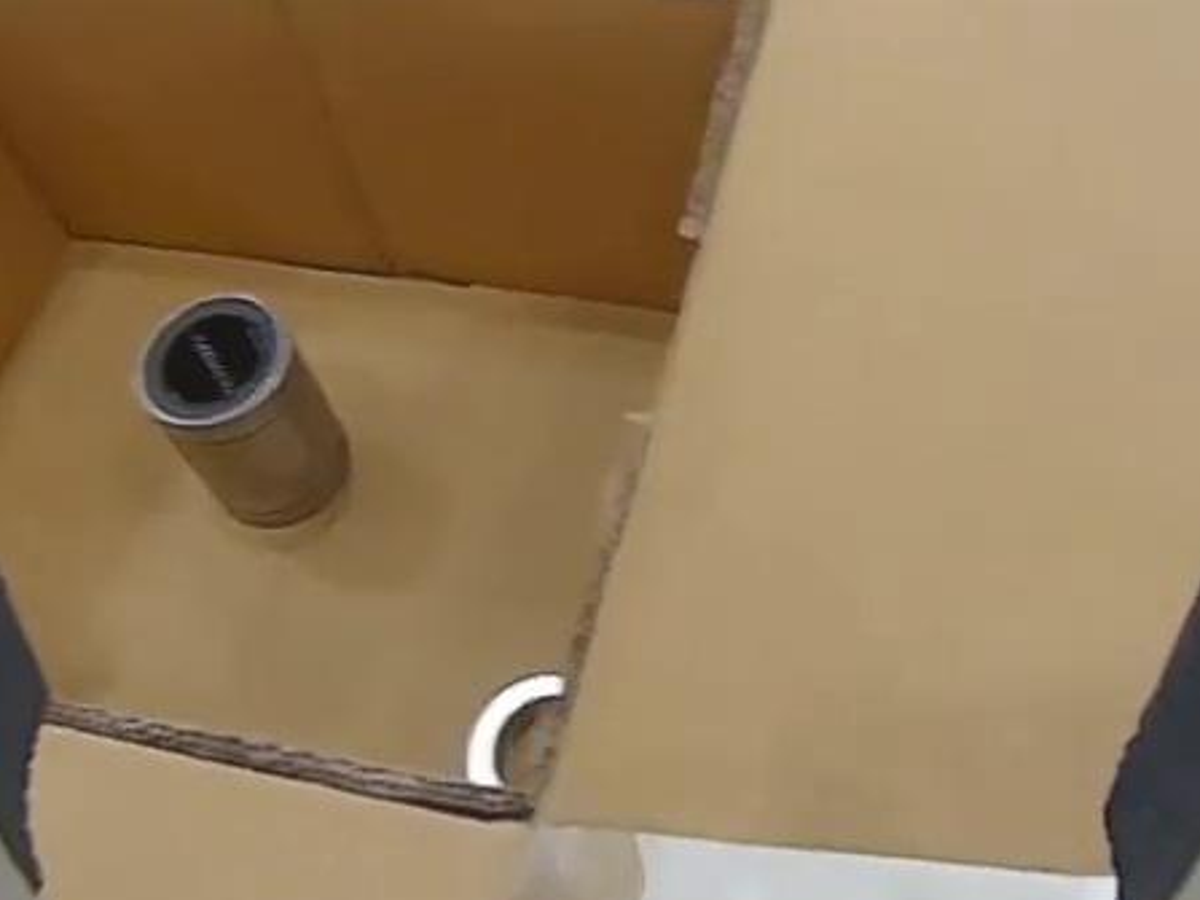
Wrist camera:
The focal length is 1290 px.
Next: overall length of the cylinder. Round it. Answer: 8 centimeters
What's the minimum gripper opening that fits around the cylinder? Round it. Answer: 5 centimeters
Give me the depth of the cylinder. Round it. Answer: 40 centimeters
